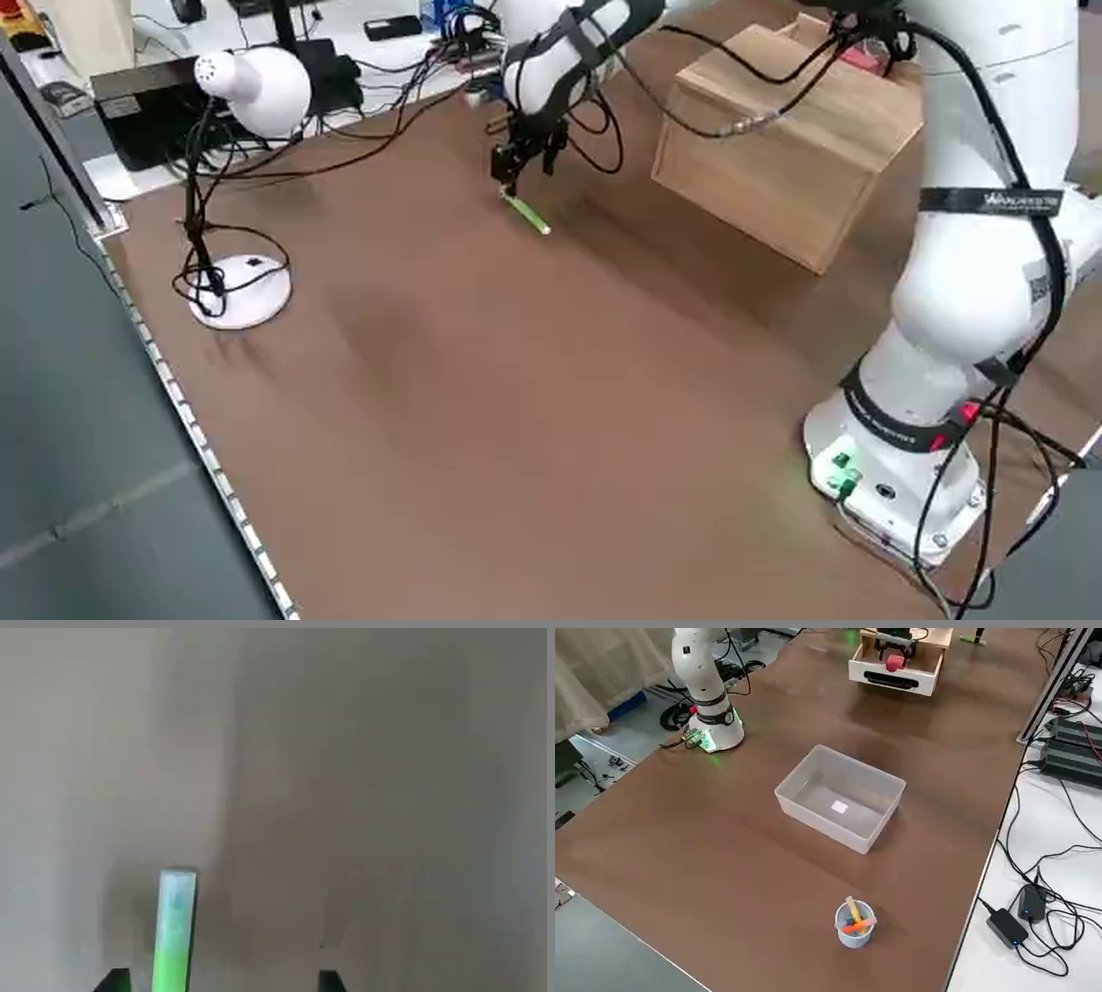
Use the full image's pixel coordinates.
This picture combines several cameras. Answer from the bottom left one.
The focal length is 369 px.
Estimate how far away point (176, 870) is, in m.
0.157
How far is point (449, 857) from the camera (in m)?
0.163
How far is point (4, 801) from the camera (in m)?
0.161
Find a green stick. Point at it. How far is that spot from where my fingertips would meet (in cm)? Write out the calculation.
Where the fingertips would meet: at (226, 978), depth ≈ 15.6 cm
Green stick: at (170, 973), depth ≈ 15.6 cm
Forward = object depth − fingertip depth = 15.6 − 15.6 = 0.0 cm
Right of the fingertips ≈ -2.4 cm
Down from the fingertips ≈ -0.2 cm
Distance = √(forward² + right² + down²) = √(0.0² + (-2.4)² + (-0.2)²) = 2.4 cm
